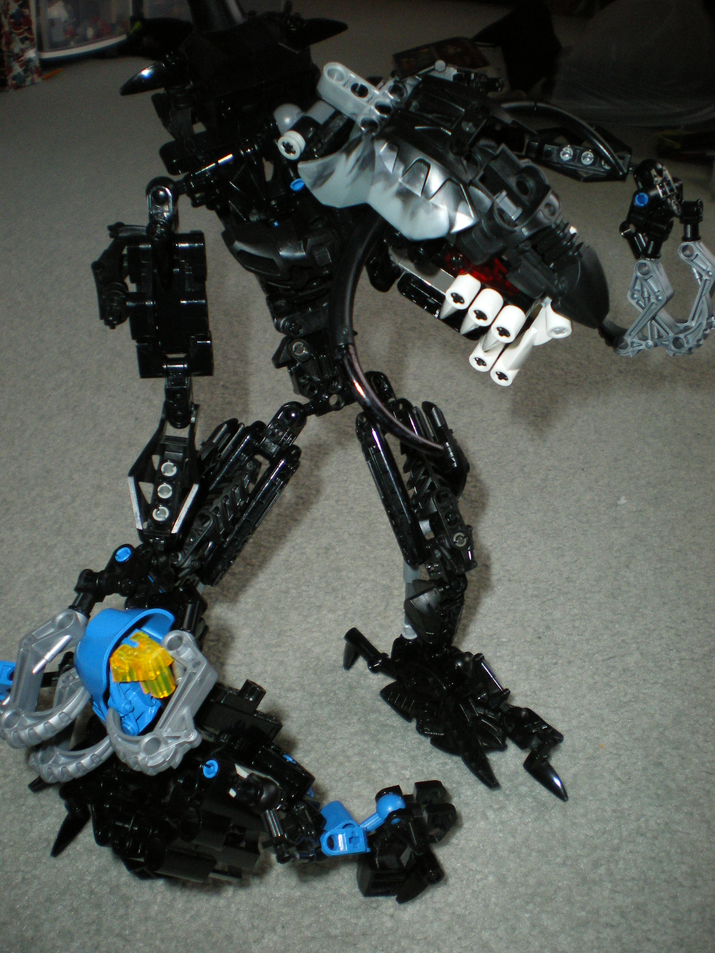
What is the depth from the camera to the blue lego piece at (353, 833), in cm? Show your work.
Edges: (324, 827), (405, 807)
True span across the view ≈ 2.8 cm
Apparent span = √((405 - 324)² + (827 - 807)²) = 83 px
Focal length ≈ 990 px
Depth = focal length · true span / apparent span = 990 · 2.8 / 83 = 33.4 cm
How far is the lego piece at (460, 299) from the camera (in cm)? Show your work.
Edges: (473, 276), (442, 319)
True span across the view ≈ 1.5 cm
Apparent span = √((473 - 442)² + (319 - 276)²) = 53 px
Depth = focal length · true span / apparent span = 990 · 1.5 / 53 = 28.0 cm
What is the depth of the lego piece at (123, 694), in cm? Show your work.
Edges: (130, 609), (130, 735)
True span across the view ≈ 3.6 cm
Apparent span = 735 - 609 = 126 px
Depth = focal length · true span / apparent span = 990 · 3.6 / 126 = 28.3 cm
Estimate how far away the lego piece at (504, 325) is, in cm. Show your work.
Edges: (515, 305), (485, 351)
True span across the view ≈ 1.5 cm
Apparent span = √((515 - 485)² + (351 - 305)²) = 55 px
Depth = focal length · true span / apparent span = 990 · 1.5 / 55 = 27.0 cm
